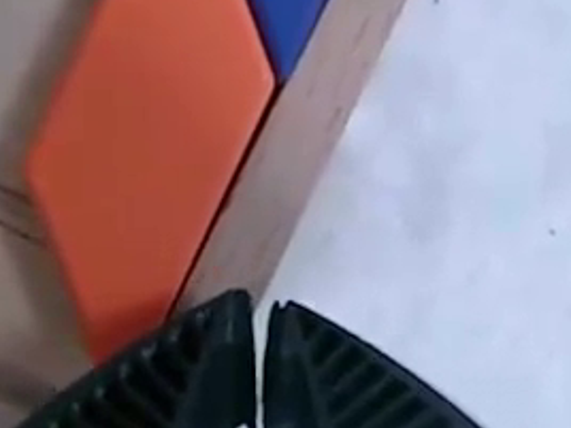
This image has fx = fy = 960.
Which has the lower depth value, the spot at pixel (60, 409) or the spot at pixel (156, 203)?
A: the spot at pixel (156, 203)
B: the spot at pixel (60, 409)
B
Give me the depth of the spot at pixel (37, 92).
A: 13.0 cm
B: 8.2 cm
A
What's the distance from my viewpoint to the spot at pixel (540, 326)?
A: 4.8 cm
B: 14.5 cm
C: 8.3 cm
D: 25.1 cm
B
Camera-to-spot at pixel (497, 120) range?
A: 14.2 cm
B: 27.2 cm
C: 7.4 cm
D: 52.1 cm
A
